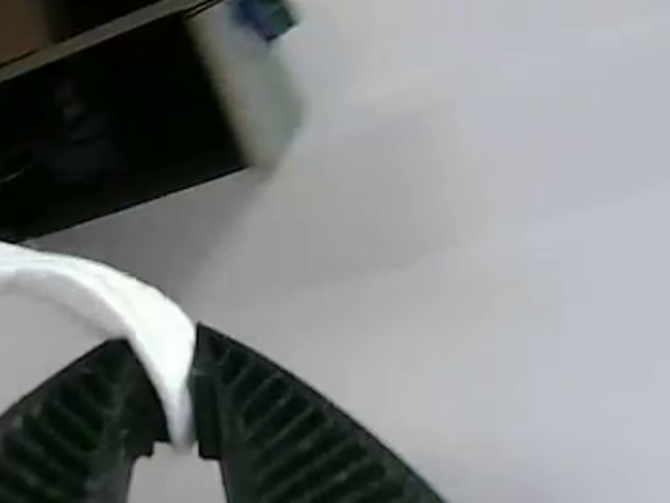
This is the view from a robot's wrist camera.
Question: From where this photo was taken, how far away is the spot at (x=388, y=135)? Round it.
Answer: 118 centimeters

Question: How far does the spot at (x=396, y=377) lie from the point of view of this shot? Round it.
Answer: 99 centimeters

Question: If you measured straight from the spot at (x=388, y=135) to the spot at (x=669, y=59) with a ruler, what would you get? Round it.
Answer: 35 centimeters

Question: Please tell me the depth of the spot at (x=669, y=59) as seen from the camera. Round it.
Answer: 110 centimeters

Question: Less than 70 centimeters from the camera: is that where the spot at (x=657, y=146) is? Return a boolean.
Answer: false

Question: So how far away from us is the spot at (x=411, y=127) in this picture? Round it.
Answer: 117 centimeters

